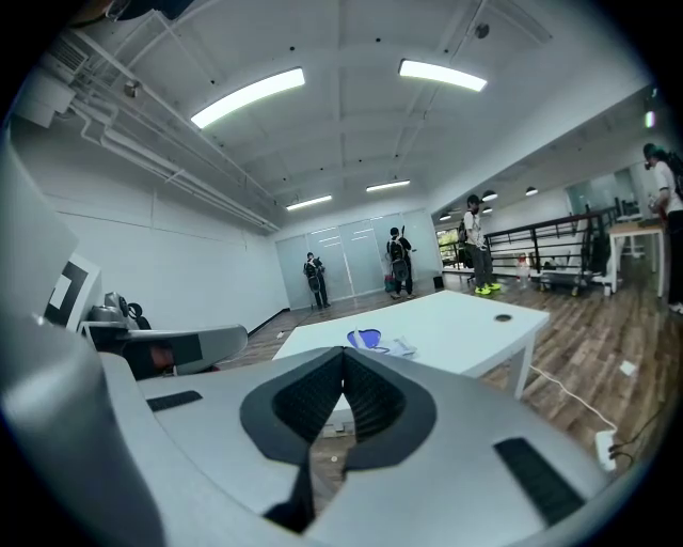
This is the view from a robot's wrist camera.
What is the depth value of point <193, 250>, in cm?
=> Around 213 centimetres.
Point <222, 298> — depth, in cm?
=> Around 261 centimetres.
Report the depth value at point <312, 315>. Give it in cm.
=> 395 centimetres or so.
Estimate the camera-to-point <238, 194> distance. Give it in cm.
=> Close to 334 centimetres.
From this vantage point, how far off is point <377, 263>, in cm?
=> Point <377, 263> sits about 502 centimetres away.
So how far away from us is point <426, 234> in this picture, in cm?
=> Looks like 491 centimetres.
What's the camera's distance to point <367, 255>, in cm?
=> The depth is 503 centimetres.
